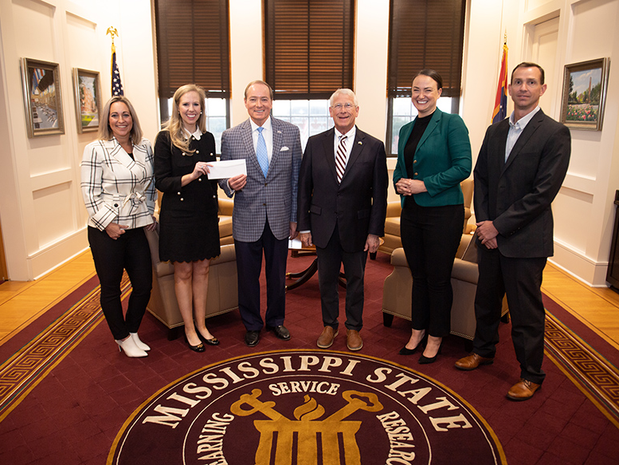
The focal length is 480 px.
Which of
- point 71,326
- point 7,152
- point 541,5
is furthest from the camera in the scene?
point 541,5

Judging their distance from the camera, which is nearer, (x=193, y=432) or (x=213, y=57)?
(x=193, y=432)

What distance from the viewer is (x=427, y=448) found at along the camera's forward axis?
2.47m

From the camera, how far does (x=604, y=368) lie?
3.33 metres

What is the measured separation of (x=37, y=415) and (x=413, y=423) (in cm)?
213

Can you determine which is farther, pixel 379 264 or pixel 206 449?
pixel 379 264

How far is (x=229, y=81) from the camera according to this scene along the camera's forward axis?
7.26 metres

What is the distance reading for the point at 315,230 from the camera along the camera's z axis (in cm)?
338

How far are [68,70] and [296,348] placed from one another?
15.5 feet

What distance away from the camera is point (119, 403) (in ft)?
9.37

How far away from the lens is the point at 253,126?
341 centimetres

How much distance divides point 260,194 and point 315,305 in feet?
4.88

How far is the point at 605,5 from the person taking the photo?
486 centimetres

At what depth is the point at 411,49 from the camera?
7.15m

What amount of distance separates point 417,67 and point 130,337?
5743mm

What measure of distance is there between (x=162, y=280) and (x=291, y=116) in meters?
4.56

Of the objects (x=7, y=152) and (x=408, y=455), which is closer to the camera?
(x=408, y=455)

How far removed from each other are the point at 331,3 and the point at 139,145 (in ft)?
16.2

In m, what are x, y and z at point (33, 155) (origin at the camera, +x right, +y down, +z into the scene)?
(-3.04, -0.84, 5.30)

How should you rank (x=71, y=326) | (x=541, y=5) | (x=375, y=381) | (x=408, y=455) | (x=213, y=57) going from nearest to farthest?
1. (x=408, y=455)
2. (x=375, y=381)
3. (x=71, y=326)
4. (x=541, y=5)
5. (x=213, y=57)

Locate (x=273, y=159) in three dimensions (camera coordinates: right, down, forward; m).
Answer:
(-0.25, -0.51, 3.38)

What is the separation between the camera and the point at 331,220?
3.29 m

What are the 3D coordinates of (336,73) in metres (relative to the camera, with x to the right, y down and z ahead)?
(0.41, -2.39, 7.28)
